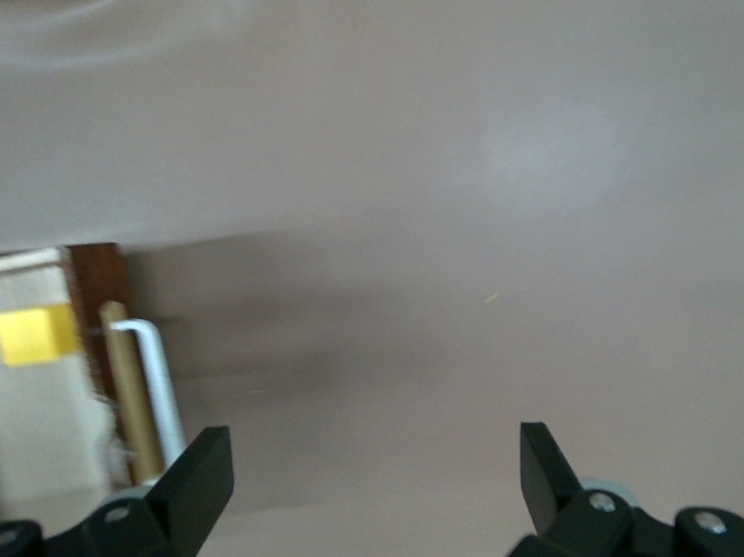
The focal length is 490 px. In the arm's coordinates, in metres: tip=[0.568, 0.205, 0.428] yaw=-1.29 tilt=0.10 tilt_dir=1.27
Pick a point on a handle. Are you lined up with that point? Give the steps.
Handle: pixel (152, 380)
Spot straight below the gripper: (425, 282)
Gap right in the picture ≈ -0.257 m
Gap up in the picture ≈ -0.077 m
Picture right, in the arm's axes = (cos(yaw), sin(yaw)) = (cos(-1.29), sin(-1.29)) = (0.277, -0.961)
Picture up, in the arm's axes = (-sin(yaw), cos(yaw)) = (0.961, 0.277)
Move = gap right × picture right + gap up × picture up = -0.257 × (0.277, -0.961) + (-0.077) × (0.961, 0.277) = (-0.145, 0.226) m
New position = tip + move = (0.568, 0.205) + (-0.145, 0.226) = (0.423, 0.431) m
Distance to move = √((-0.145)² + 0.226²) = 0.269 m
Lined up (within 0.02 m)? 0.269 ≥ 0.02, so no
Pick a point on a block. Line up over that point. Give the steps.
Block: pixel (39, 336)
Spot straight below the gripper: (425, 282)
Gap right in the picture ≈ -0.350 m
Gap up in the picture ≈ -0.028 m
Picture right, in the arm's axes = (cos(yaw), sin(yaw)) = (cos(-1.29), sin(-1.29)) = (0.277, -0.961)
Picture up, in the arm's axes = (-sin(yaw), cos(yaw)) = (0.961, 0.277)
Move = gap right × picture right + gap up × picture up = -0.350 × (0.277, -0.961) + (-0.028) × (0.961, 0.277) = (-0.124, 0.329) m
New position = tip + move = (0.568, 0.205) + (-0.124, 0.329) = (0.444, 0.534) m
Distance to move = √((-0.124)² + 0.329²) = 0.352 m
Lined up before moving (within 0.02 m)? 0.352 ≥ 0.02, so no
